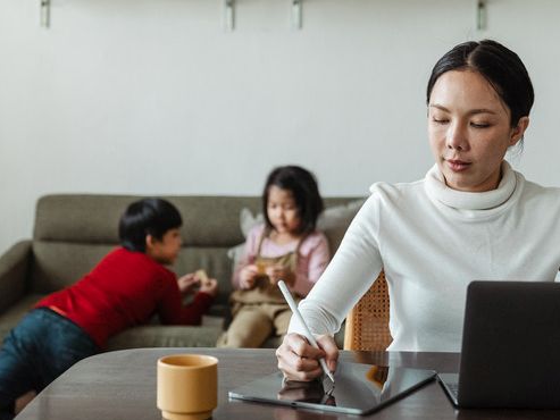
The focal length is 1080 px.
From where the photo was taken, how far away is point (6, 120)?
3.99 m

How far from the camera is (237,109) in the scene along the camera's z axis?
394 centimetres

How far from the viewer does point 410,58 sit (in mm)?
3860

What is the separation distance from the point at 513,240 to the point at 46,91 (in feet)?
8.35

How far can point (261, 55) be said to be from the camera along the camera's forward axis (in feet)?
12.8

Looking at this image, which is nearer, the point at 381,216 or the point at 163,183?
the point at 381,216

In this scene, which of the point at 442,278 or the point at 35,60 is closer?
the point at 442,278

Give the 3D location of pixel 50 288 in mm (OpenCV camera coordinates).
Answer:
(-799, 275, 3799)

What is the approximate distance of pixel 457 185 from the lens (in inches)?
71.6

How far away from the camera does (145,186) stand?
3995 millimetres

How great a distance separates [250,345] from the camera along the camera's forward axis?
126 inches

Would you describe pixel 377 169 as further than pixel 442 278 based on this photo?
Yes

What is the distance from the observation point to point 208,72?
12.9 ft

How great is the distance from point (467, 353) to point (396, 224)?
0.54m

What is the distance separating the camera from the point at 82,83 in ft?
13.0

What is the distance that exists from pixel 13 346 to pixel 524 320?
212 centimetres

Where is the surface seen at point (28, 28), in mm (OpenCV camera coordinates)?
(-908, -656, 3949)

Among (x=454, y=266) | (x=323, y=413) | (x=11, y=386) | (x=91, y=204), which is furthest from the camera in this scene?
(x=91, y=204)

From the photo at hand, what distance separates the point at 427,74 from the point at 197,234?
1.00 m

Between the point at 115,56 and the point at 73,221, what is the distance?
2.06 feet

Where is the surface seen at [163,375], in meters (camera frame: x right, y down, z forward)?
(-0.14, 0.20, 1.31)

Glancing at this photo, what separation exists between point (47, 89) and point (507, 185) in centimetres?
250

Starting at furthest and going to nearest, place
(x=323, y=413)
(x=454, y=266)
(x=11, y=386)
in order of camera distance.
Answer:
(x=11, y=386) > (x=454, y=266) > (x=323, y=413)
